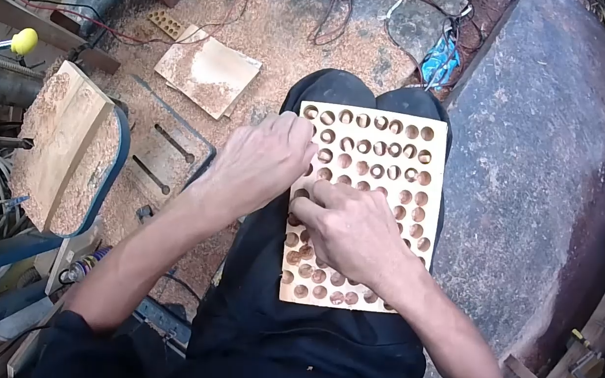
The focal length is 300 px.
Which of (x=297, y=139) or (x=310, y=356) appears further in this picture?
(x=310, y=356)

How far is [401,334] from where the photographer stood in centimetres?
34.7

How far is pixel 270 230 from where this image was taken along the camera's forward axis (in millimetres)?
362

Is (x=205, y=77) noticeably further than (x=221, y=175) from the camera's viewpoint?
Yes

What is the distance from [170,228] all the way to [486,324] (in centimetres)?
98.8

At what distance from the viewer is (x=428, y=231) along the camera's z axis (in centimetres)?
32.7

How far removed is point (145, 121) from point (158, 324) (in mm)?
603

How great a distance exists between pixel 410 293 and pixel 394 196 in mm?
116

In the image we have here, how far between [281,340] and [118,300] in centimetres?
20.0

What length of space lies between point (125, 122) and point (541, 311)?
1318 mm

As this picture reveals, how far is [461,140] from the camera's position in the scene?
2.598 feet

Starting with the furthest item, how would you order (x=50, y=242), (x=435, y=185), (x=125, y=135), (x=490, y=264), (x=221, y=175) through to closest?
(x=490, y=264) → (x=50, y=242) → (x=125, y=135) → (x=435, y=185) → (x=221, y=175)

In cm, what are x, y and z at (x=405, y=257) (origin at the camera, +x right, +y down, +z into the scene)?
(9.7, 6.4, 26.8)

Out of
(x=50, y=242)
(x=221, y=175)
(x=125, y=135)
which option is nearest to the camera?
(x=221, y=175)

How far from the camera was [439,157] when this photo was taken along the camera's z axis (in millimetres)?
324

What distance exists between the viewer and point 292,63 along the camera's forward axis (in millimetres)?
802

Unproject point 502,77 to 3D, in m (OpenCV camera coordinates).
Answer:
(0.656, -0.383, 0.791)

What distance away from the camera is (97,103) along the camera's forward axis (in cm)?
35.2

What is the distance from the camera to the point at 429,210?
0.325 m

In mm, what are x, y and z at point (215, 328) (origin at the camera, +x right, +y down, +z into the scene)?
(-113, 178, 349)

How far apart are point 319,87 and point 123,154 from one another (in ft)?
0.993

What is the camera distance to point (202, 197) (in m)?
0.269
